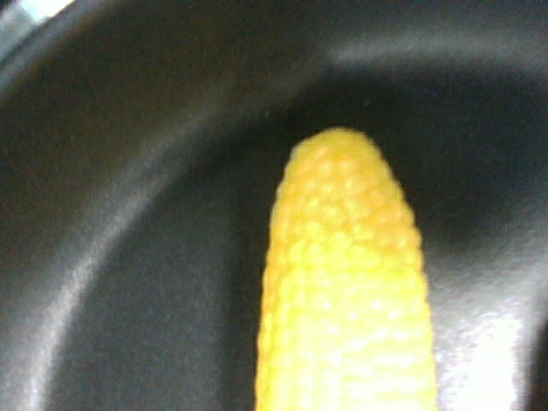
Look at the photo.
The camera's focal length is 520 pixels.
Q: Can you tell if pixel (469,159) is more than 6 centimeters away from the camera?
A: yes
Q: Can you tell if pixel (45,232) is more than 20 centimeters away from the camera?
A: no
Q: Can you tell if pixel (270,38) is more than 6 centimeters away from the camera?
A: yes
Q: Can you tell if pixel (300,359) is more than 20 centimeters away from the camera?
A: no
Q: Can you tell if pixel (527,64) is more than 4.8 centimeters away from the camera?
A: yes
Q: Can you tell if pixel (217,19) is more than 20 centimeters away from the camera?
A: no
